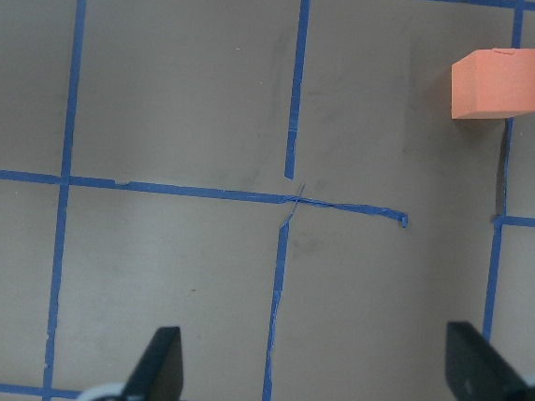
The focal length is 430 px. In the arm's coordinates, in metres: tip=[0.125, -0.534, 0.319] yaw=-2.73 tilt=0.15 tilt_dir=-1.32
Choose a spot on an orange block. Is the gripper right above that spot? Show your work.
Orange block: pixel (495, 84)
Where the gripper would land: (286, 242)
Error right in the image ≈ 0.202 m
Error up in the image ≈ 0.154 m
Image right, in the arm's axes = (cos(yaw), sin(yaw)) = (cos(-2.73), sin(-2.73)) = (-0.916, -0.400)
Image up, in the arm's axes = (-sin(yaw), cos(yaw)) = (0.400, -0.916)
Move = error right × image right + error up × image up = 0.202 × (-0.916, -0.400) + 0.154 × (0.400, -0.916) = (-0.123, -0.222) m
Target = tip + move = (0.125, -0.534) + (-0.123, -0.222) = (0.002, -0.756) m
Length of the move = √((-0.123)² + (-0.222)²) = 0.254 m
Lined up (within 0.02 m)? 0.254 ≥ 0.02, so no
